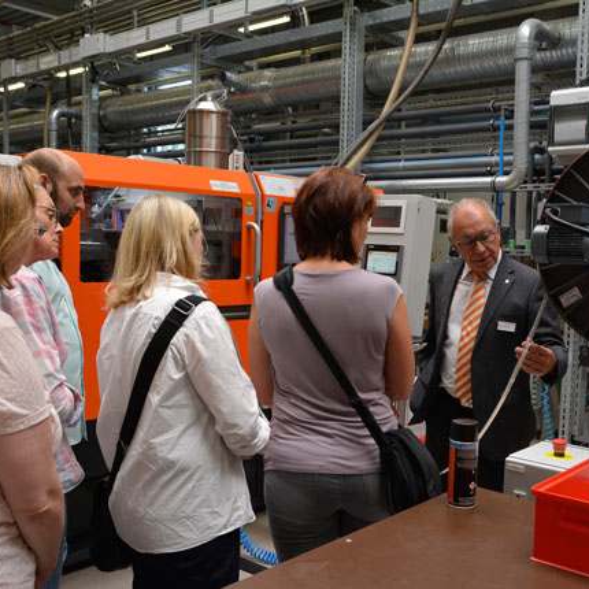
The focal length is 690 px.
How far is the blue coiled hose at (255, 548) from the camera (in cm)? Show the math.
Edges: (240, 536), (277, 564)
True span ≈ 20.5 cm
Apparent span = √((277 - 240)² + (564 - 536)²) = 46 px
Distance = focal length · true span / apparent span = 690 · 20.5 / 46 = 307.5 cm
